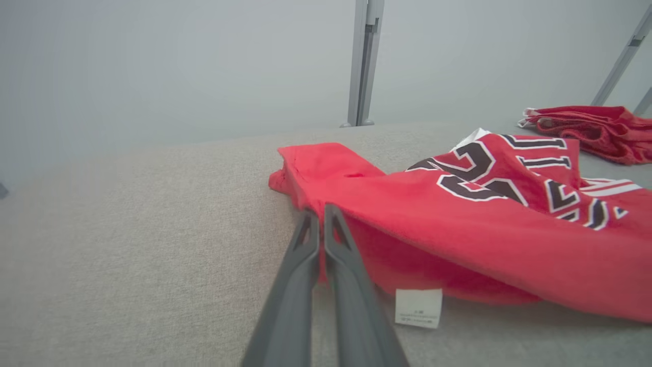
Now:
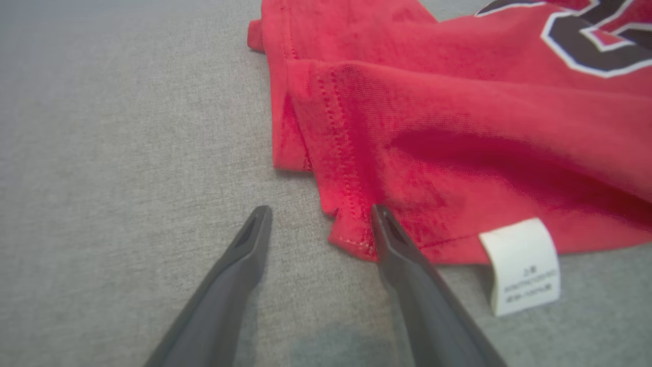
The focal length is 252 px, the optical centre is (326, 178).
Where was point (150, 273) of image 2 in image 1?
[205, 326]
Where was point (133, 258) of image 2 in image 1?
[196, 317]
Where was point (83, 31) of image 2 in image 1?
[162, 167]
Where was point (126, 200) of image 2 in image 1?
[193, 283]
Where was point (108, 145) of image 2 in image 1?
[182, 249]
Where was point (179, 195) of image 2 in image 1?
[223, 282]
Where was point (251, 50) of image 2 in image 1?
[270, 188]
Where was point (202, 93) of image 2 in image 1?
[239, 217]
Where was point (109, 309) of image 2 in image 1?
[181, 345]
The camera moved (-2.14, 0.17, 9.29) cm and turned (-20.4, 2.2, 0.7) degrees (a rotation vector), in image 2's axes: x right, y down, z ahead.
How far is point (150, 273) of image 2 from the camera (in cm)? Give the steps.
Match in image 1: (205, 326)
Lens distortion: small
Corrected for the turn = (205, 326) rotated by (20.4, -2.2, -0.7) degrees = (210, 225)
Parallax in x = 210 − 150 = 60 px
Pixels from centre = 210 − 326 = -116 px
Depth = (focal length × move right − pixels from centre × move ahead) / parallax = (252 × (-2.14) − (-116) × 9.29) / 60 = (-539.28 − (-1077.64)) / 60 = 538.36 / 60 = 9.0 cm
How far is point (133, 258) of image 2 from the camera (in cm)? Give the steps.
Match in image 1: (196, 317)
Lens distortion: small
Corrected for the turn = (196, 317) rotated by (20.4, -2.2, -0.7) degrees = (201, 218)
Parallax in x = 201 − 133 = 68 px
Pixels from centre = 201 − 326 = -125 px
Depth = (focal length × move right − pixels from centre × move ahead) / parallax = (252 × (-2.14) − (-125) × 9.29) / 68 = (-539.28 − (-1161.25)) / 68 = 621.97 / 68 = 9.1 cm
